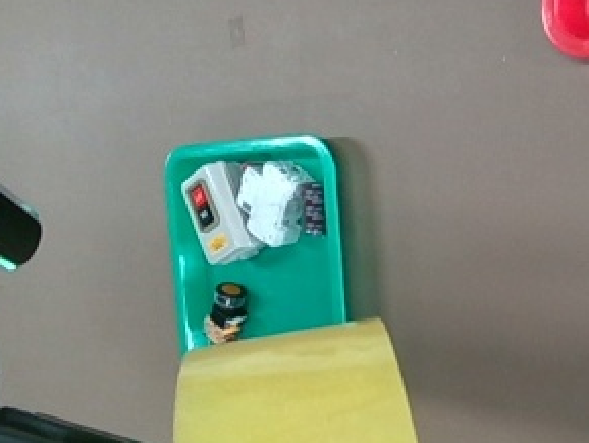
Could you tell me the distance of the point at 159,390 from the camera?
104.3 centimetres

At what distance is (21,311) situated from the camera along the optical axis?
1.28 m

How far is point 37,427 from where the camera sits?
9.06 inches

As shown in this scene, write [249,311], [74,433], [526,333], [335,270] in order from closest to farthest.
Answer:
1. [74,433]
2. [526,333]
3. [335,270]
4. [249,311]

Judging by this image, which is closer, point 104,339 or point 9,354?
point 104,339

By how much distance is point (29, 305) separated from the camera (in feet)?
4.15

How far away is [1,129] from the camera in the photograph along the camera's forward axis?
4.120 ft

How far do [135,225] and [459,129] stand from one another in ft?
1.66

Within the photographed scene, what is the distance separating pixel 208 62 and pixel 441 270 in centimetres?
37.0

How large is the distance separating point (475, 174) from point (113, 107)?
1.776 feet

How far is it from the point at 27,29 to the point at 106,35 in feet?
0.64

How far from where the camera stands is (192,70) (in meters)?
0.92

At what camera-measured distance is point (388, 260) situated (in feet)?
2.47

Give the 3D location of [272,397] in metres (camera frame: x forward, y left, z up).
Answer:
(0.165, 0.005, -0.037)

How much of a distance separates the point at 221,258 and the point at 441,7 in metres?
0.34

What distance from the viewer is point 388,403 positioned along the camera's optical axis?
0.528 feet

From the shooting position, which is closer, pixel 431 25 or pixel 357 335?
pixel 357 335

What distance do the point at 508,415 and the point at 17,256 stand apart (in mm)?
503

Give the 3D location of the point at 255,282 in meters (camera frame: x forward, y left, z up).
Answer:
(0.880, 0.042, -0.069)

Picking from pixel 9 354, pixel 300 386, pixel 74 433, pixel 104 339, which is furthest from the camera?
pixel 9 354

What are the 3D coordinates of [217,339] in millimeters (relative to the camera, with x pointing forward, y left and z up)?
(898, 86, -135)

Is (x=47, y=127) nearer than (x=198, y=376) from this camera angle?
No

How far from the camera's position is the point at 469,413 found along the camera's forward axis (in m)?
0.70
